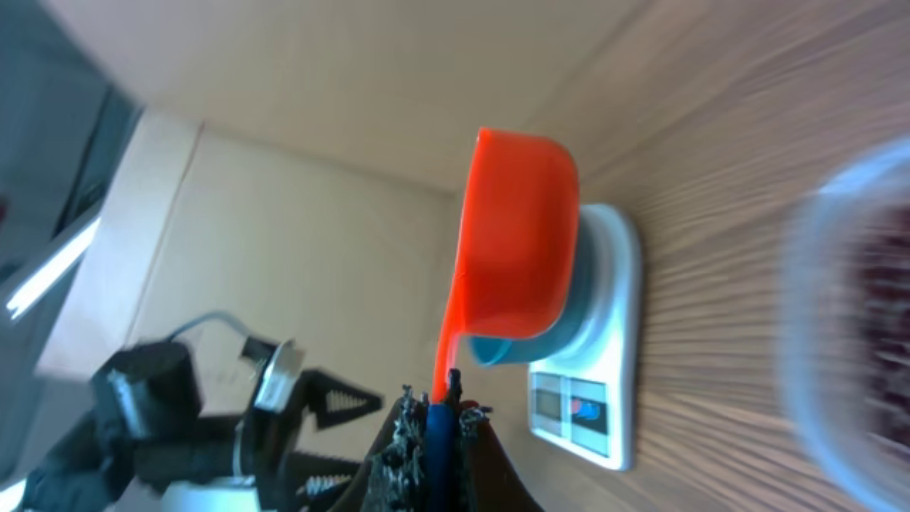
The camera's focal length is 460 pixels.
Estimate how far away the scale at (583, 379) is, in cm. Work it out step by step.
True size ≈ 20.9 cm
Edge pixels: (579, 455), (590, 205)
Size in the image = √((590 − 579)² + (455 − 205)²) = 250 px
Distance = focal length × true size / size in the image = 460 × 20.9 / 250 = 38.5 cm
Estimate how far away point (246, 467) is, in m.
0.378
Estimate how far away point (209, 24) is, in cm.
68.4
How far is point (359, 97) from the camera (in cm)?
81.2
